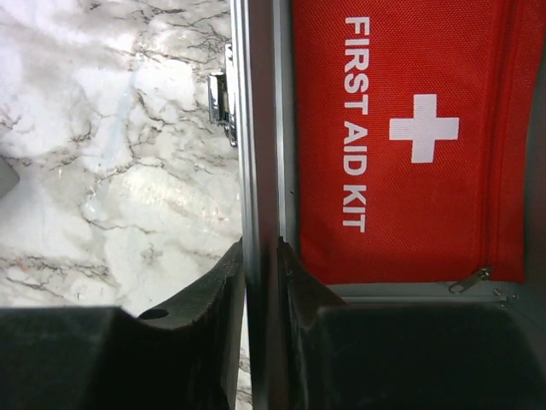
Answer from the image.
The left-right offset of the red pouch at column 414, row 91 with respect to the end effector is 8.0 cm to the right.
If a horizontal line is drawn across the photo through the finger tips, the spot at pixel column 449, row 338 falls below it.
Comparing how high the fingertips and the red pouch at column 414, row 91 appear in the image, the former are lower.
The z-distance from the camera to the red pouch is 17.6 cm.
